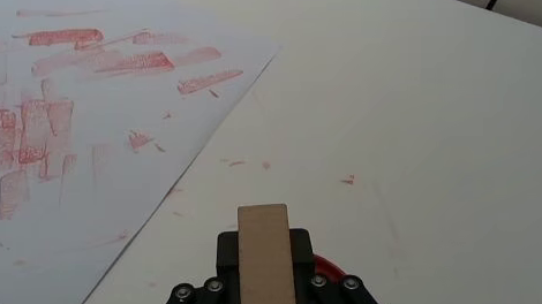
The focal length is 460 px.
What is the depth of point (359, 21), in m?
0.339
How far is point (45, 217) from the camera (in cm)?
20.4
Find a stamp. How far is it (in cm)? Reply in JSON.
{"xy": [264, 271], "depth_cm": 14.4}
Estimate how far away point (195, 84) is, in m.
0.272
